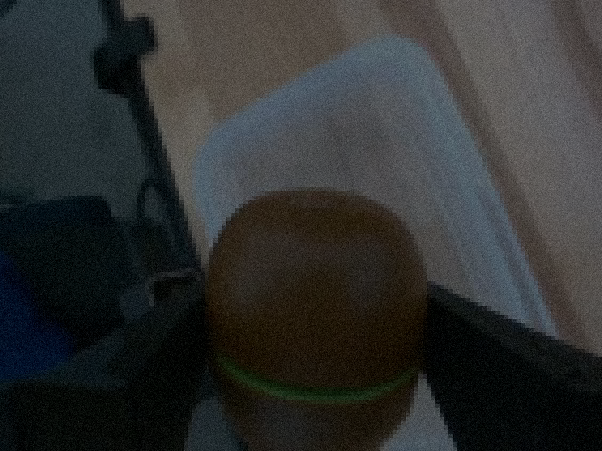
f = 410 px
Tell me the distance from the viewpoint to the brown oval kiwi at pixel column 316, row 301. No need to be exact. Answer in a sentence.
The z-distance from the camera to the brown oval kiwi at pixel column 316, row 301 is 81 mm.

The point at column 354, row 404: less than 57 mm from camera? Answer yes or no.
no

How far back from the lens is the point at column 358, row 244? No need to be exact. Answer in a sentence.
As far as I can tell, the point at column 358, row 244 is 84 mm from the camera.

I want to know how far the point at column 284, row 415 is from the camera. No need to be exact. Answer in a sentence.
The scene depth at the point at column 284, row 415 is 83 mm.

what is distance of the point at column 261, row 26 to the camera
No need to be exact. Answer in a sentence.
Along the camera's viewing axis, the point at column 261, row 26 is 245 mm out.

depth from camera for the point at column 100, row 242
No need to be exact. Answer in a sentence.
In camera coordinates, the point at column 100, row 242 has a depth of 655 mm.

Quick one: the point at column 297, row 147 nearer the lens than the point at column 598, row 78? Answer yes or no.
no

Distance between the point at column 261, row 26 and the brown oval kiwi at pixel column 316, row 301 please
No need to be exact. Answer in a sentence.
The point at column 261, row 26 and the brown oval kiwi at pixel column 316, row 301 are 214 mm apart.

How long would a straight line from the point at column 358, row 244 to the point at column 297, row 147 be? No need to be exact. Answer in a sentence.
From the point at column 358, row 244 to the point at column 297, row 147 it is 160 mm.

